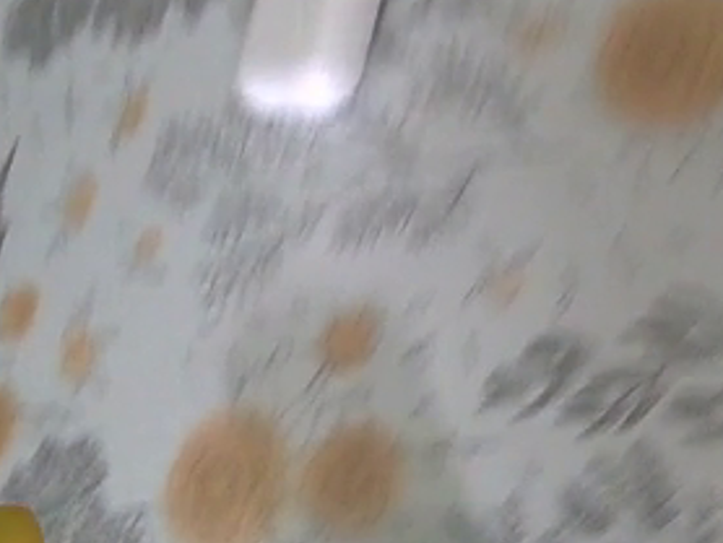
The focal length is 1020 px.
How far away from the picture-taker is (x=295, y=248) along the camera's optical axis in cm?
31.2

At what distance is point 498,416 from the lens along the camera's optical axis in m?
0.259

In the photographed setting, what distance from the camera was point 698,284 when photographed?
0.785ft

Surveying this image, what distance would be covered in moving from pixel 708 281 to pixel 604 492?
0.182 ft

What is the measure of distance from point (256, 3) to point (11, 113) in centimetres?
13.5

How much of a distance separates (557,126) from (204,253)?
0.401 ft

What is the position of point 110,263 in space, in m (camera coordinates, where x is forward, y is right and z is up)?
(0.354, -0.082, 0.003)

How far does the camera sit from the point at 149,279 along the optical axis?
341 millimetres

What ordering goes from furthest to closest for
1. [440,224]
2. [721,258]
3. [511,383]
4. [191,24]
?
1. [191,24]
2. [440,224]
3. [511,383]
4. [721,258]

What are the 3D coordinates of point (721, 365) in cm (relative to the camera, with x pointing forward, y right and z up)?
(23.1, 8.4, -2.2)

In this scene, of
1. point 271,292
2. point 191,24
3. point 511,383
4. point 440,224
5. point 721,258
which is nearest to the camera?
point 721,258

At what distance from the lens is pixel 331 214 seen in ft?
1.012

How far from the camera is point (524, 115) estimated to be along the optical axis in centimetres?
28.2

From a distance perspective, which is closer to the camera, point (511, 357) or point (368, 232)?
point (511, 357)

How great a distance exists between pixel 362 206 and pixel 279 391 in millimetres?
58

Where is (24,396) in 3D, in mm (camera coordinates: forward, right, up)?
(355, -108, -40)

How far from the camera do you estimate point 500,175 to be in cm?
28.0

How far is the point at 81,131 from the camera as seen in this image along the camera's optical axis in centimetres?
38.5

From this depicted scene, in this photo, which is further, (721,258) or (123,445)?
(123,445)

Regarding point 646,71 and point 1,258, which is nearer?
point 646,71

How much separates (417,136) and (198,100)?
9.3cm

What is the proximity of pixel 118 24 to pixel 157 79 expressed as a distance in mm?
39

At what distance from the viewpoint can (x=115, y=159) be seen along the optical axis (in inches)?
14.55
